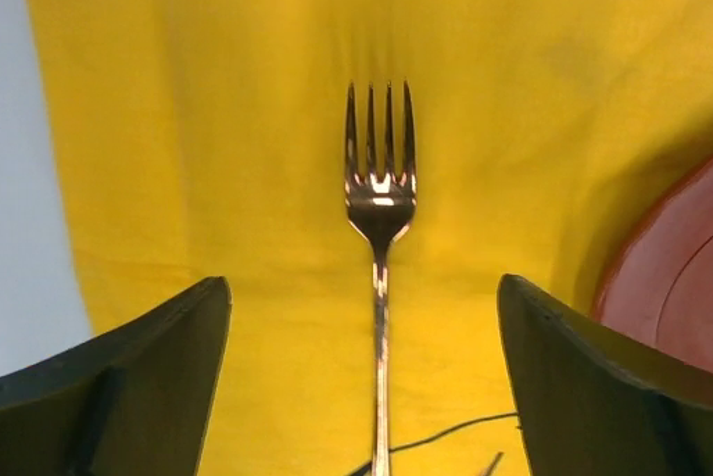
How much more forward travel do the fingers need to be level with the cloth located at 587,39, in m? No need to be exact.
0.06

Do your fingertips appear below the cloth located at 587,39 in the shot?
yes

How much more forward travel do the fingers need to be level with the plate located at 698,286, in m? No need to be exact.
0.02

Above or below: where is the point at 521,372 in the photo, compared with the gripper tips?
below

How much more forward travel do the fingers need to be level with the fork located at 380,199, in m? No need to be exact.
0.04

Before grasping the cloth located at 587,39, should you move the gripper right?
yes

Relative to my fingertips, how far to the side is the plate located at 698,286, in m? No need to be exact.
right 0.12

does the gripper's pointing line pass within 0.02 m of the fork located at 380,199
yes

